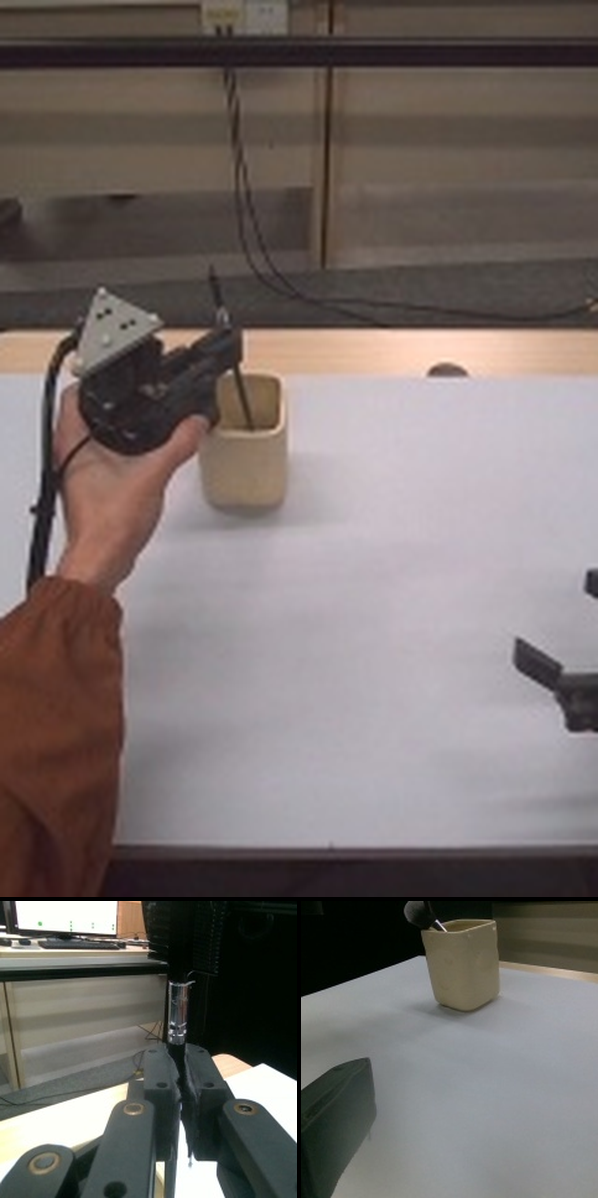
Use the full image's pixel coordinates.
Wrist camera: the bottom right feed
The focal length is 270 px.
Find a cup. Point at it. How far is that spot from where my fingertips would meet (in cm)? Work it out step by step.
Where the fingertips would meet: at (499, 1065), depth: about 11.2 cm
Cup: at (462, 964), depth: about 33.6 cm
Forward = object depth - fingertip depth = 33.6 - 11.2 = 22.4 cm
Right of the fingertips: about -2.9 cm
Down from the fingertips: about -11.2 cm
Total distance = sqrt(forward^2 + right^2 + down^2) = sqrt(22.4^2 + (-2.9)^2 + (-11.2)^2) = 25.2 cm
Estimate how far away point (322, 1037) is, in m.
0.365
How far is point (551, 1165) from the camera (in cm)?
17.6
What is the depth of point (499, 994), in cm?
42.3
